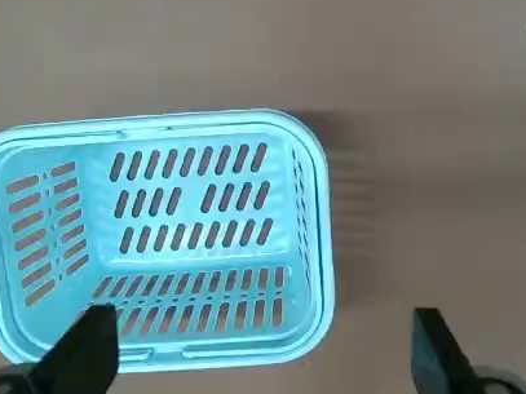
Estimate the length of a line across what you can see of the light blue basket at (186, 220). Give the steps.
True size ≈ 23.5 cm
Edges: (141, 117), (156, 370)
Size in the image = √((156 − 141)² + (370 − 117)²) = 253 px
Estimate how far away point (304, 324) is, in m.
0.47
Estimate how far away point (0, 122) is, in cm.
61.1
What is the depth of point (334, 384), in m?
0.67
